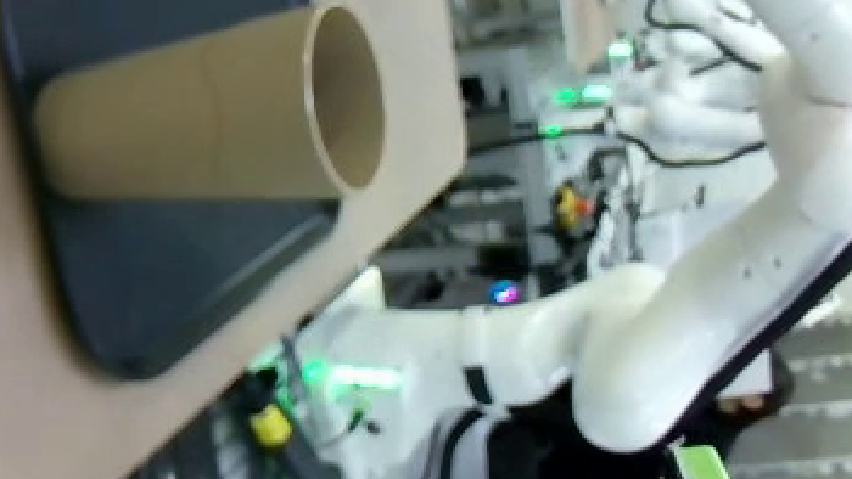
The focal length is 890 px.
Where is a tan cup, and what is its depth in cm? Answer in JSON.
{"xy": [264, 108], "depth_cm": 35.1}
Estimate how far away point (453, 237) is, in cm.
278.0
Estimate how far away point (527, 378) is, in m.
0.918
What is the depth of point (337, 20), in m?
0.393
